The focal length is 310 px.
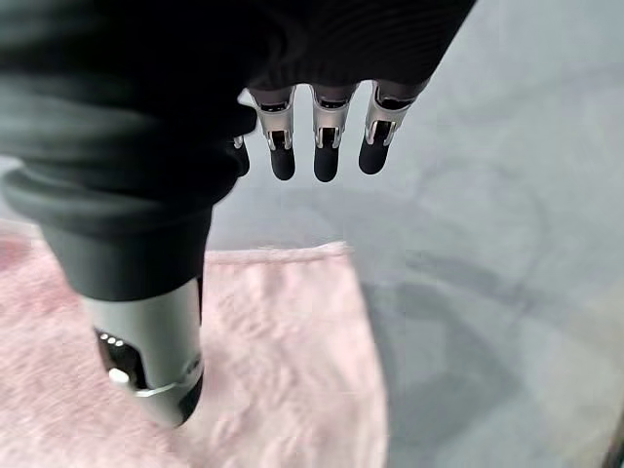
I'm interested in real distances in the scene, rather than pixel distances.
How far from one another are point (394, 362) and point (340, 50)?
1.085 ft

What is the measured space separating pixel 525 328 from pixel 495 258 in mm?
120

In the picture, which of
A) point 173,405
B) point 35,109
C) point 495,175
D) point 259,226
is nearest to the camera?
point 35,109

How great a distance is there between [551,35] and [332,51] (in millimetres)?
402

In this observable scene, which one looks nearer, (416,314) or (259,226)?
(259,226)

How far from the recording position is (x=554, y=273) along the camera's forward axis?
40.0 cm

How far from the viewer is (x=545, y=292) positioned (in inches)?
15.79

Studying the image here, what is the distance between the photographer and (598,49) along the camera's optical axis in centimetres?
35.1

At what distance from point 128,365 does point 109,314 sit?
14 mm

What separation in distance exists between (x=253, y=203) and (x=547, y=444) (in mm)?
591

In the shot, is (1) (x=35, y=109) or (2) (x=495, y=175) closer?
(1) (x=35, y=109)

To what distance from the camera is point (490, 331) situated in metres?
0.383

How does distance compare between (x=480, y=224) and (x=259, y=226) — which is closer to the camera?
(x=259, y=226)

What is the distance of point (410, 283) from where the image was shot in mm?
328

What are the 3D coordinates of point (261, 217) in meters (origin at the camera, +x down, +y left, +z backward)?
(-0.026, 0.030, -0.258)

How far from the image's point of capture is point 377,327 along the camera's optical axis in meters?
0.323

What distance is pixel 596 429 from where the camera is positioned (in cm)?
51.8

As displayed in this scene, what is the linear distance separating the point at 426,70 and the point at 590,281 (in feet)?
1.667

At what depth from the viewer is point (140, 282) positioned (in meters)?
0.064

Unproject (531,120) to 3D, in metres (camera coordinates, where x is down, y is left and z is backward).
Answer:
(-0.141, -0.256, -0.337)

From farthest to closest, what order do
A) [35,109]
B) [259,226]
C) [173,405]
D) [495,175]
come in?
[495,175] → [259,226] → [173,405] → [35,109]

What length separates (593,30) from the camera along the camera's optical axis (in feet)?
1.123

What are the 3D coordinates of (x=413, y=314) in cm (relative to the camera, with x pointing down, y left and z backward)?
(7.2, -12.7, -33.7)
